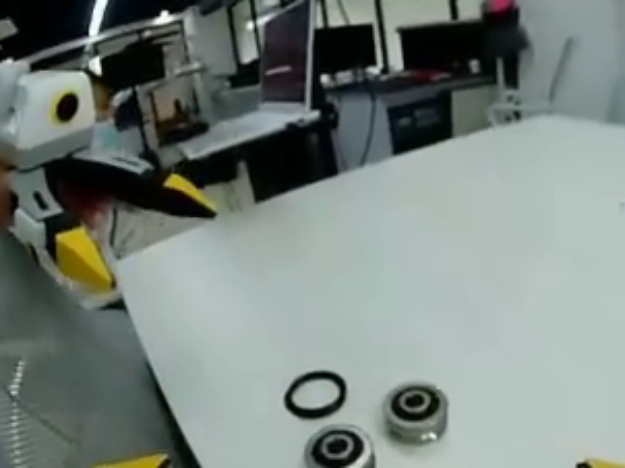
Input: Which is nearest the camera out of the point at [121, 77] and the point at [71, 34]?
Output: point at [121, 77]
Input: Which is nearest the camera out of the point at [609, 56] and the point at [423, 464]?
Output: point at [423, 464]
Input: Which is at a greater distance from the camera, the point at [299, 50] or the point at [534, 413]?
Output: point at [299, 50]
Input: Compute the norm of the vector from the point at [71, 34] to the point at [299, 50]. (Unit: m) Leave out the unit.
Output: 4.58
Input: Give the 3D distance separating the point at [609, 56] and the point at [423, 464]. (Unit: m) Leave out the unit.
Output: 2.33
Input: How far is the point at [599, 104] from me, looking through this camera, in m? Leave out the unit.
Output: 1.83
Input: What is the Euclidean distance between the point at [599, 104] and the point at [121, 77], in m? Leave out the unit.
Output: 3.31
